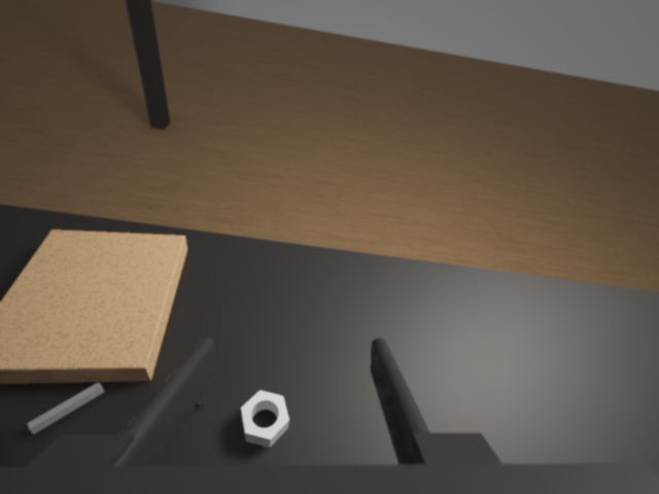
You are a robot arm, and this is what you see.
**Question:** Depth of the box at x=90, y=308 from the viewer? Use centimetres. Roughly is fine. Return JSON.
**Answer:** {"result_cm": 30}

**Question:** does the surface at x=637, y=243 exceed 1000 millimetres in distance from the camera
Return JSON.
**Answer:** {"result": true}

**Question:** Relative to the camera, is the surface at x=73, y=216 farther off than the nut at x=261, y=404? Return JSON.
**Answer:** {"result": true}

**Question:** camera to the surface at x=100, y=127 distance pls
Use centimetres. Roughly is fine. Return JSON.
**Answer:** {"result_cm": 184}

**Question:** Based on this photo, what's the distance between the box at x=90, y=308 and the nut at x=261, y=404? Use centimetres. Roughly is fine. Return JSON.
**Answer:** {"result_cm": 17}

